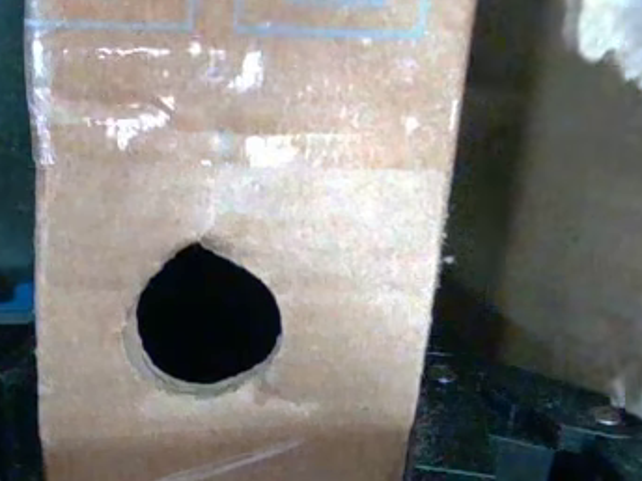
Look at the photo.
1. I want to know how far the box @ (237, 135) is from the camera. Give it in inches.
3.7
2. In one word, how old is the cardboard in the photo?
Unknown
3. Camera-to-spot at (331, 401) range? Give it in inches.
4.2
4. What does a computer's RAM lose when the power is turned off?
The data stored in it
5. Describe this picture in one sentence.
A piece of brown cardboard with a rough round hole and shiny clear tape stands in front of a dark surface, with another brown panel to the right.
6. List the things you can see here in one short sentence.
There is brown cardboard with a hole, clear tape, blue printed lines, a brown panel on the right, and a dark surface behind.
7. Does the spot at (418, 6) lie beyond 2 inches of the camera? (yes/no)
yes
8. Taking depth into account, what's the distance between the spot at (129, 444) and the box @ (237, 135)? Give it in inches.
1.7
